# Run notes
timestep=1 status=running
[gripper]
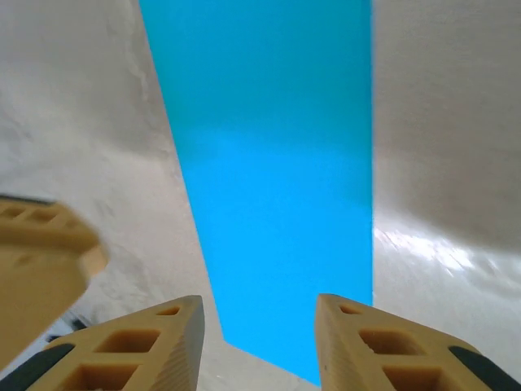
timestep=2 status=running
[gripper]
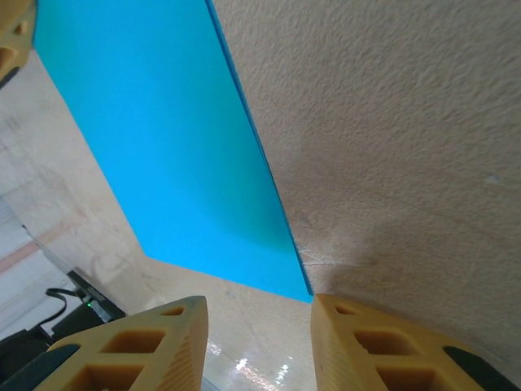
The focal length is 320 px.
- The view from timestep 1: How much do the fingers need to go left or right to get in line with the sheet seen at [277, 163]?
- right by 0.6 cm
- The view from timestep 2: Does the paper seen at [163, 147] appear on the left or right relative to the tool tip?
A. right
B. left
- B
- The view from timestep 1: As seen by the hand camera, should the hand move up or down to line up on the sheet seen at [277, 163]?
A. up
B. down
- A
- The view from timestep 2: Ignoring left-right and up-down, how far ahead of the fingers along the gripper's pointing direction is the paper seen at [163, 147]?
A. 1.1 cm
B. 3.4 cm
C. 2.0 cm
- B
